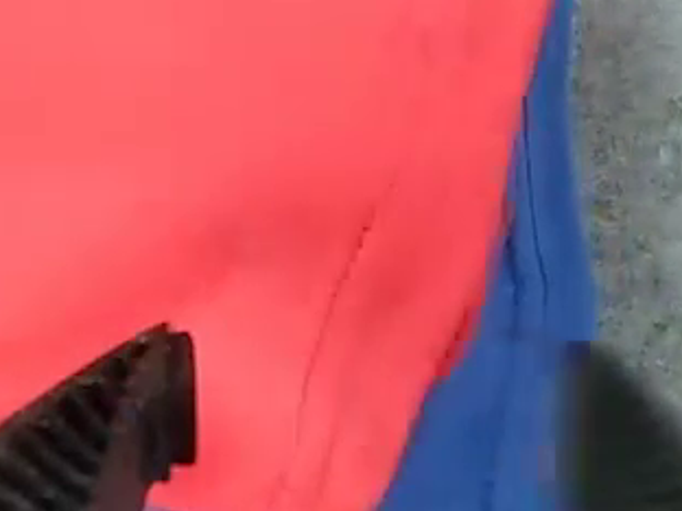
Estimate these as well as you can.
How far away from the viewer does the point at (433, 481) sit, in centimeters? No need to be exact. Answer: 20 centimeters
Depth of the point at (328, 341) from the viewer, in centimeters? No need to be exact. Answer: 18 centimeters
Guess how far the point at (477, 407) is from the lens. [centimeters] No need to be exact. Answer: 20 centimeters
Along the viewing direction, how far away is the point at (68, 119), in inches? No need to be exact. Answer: 7 inches
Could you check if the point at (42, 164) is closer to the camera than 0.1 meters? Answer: no
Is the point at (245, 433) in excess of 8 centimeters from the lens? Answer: yes
